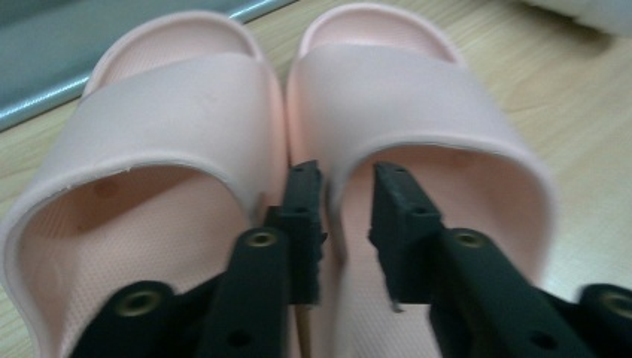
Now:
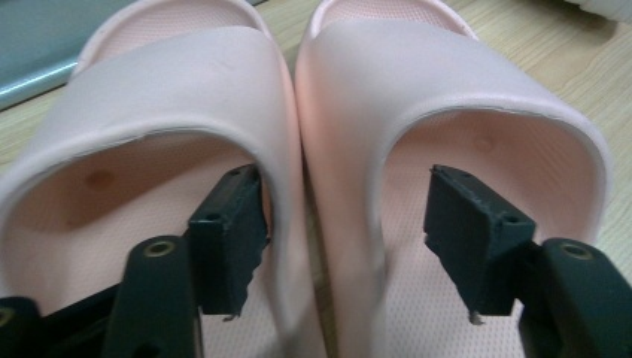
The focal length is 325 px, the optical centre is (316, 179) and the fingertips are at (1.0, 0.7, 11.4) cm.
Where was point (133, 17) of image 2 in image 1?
[138, 39]
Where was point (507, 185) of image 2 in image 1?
[480, 200]
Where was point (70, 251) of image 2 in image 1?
[79, 252]
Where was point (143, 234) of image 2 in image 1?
[143, 239]
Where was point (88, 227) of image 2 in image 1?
[95, 231]
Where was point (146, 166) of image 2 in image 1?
[146, 178]
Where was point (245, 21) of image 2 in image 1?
[238, 43]
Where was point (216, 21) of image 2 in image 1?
[212, 44]
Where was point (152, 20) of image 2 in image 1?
[155, 41]
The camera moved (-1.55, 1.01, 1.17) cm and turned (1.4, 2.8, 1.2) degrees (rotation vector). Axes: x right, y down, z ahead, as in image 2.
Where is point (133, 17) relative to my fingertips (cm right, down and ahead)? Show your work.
In image 1: (138, 39)
Lens distortion: small
Corrected for the turn = (138, 39) rotated by (-1.4, -2.8, -1.2) degrees = (116, 48)
Parallax in y = 48 - 17 = 31 px
Pixels from centre = 48 - 179 = -131 px
Depth = (focal length · move down - pixels from centre · move ahead) / parallax = (325 · 1.01 - (-131) · 1.17) / 31 = (328.25 - (-153.27)) / 31 = 481.52 / 31 = 15.5 cm
Right of the camera = (x - centre x) · depth / focal length = (133 - 316) · 15.5 / 325 = -8.7 cm
Down from the camera = (y - centre y) · depth / focal length = (17 - 179) · 15.5 / 325 = -7.7 cm
Offset = (right, down, depth) - fingertips = (-8.7, -7.7, 15.5) - (1.0, 0.7, 11.4) = (-9.7, -8.4, 4.1) cm
Between the fingers? no
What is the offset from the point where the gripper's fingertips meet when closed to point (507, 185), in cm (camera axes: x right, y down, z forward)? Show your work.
In image 1: (480, 200)
Lens distortion: small
Corrected for the turn = (480, 200) rotated by (-1.4, -2.8, -1.2) degrees = (461, 204)
Parallax in x = 461 - 507 = -46 px
Pixels from centre = 461 - 316 = 145 px
Depth = (focal length · move right - pixels from centre · move ahead) / parallax = (325 · (-1.55) - 145 · 1.17) / (-46) = (-503.75 - 169.65) / (-46) = -673.4 / (-46) = 14.6 cm
Right of the camera = (x - centre x) · depth / focal length = (507 - 316) · 14.6 / 325 = 8.6 cm
Down from the camera = (y - centre y) · depth / focal length = (185 - 179) · 14.6 / 325 = 0.3 cm
Offset = (right, down, depth) - fingertips = (8.6, 0.3, 14.6) - (1.0, 0.7, 11.4) = (7.6, -0.4, 3.2) cm
Between the fingers? no
